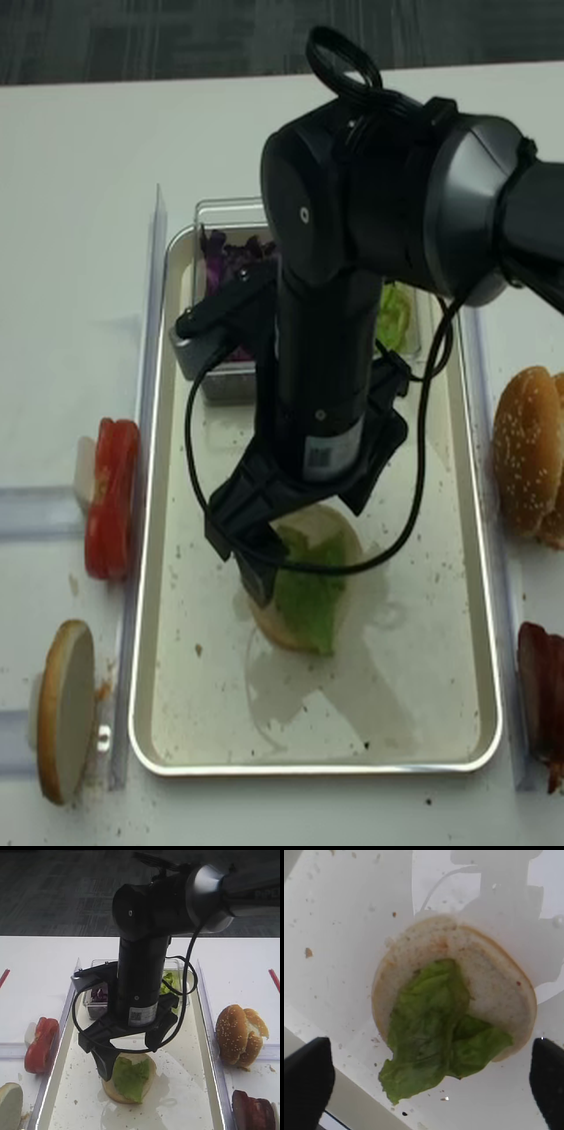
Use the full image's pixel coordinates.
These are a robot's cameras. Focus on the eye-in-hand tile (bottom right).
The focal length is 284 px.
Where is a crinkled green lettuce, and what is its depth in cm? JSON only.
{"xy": [430, 1025], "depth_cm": 14.3}
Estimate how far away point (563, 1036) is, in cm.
16.0
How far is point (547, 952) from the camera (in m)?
0.142
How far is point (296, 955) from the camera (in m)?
0.174
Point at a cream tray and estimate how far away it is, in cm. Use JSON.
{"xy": [332, 920], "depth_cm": 15.9}
